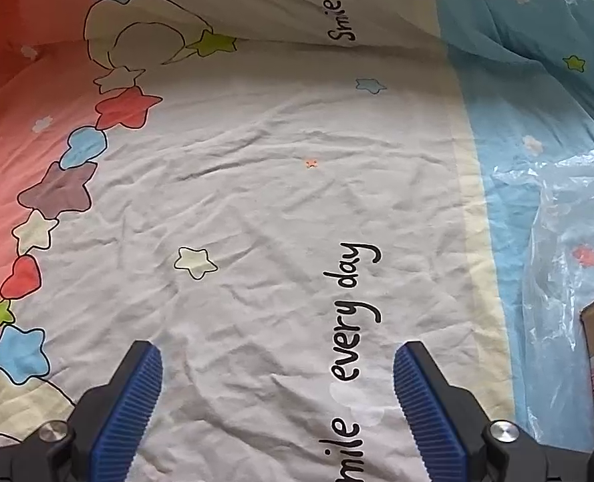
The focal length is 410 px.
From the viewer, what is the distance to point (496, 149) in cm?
39.8

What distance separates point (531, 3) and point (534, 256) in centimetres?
32.5

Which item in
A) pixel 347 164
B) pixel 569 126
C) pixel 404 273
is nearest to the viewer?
pixel 404 273

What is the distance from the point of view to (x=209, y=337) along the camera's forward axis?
0.972 ft

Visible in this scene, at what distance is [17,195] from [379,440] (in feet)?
1.378

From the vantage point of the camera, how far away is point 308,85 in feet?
1.445

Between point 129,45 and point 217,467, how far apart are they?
0.521m

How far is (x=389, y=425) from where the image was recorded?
0.866 feet

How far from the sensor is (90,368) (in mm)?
279

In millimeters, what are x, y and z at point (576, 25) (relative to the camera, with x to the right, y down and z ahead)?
(363, -275, 381)

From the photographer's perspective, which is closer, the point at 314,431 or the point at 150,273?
the point at 314,431

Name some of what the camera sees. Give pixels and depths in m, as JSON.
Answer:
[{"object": "bed sheet", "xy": [242, 201], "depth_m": 0.360}]

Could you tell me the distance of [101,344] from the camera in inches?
11.43

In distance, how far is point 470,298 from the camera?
31.4cm

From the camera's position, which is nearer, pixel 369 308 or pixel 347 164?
pixel 369 308

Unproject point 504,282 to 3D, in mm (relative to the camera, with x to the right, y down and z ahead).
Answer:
(179, 35, 320)

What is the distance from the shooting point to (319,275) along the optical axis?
325 mm

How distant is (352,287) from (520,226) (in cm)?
18.0
